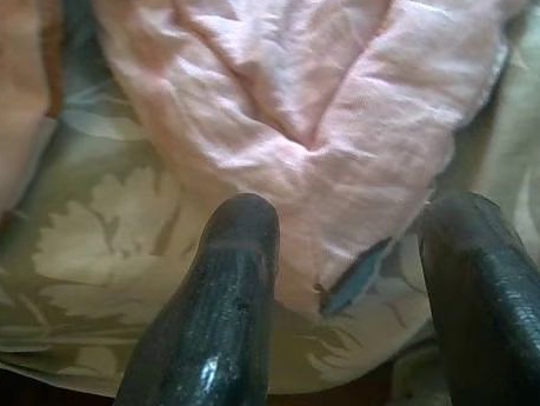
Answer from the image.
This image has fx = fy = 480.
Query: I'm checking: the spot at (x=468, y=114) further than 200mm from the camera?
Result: No.
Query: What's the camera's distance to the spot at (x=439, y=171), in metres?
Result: 0.172m.
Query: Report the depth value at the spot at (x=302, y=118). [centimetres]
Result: 17.4cm.
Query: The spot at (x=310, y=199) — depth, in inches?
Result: 6.5in.
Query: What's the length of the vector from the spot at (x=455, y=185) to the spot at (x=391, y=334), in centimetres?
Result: 7.5cm.
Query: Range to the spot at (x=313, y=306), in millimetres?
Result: 173mm.
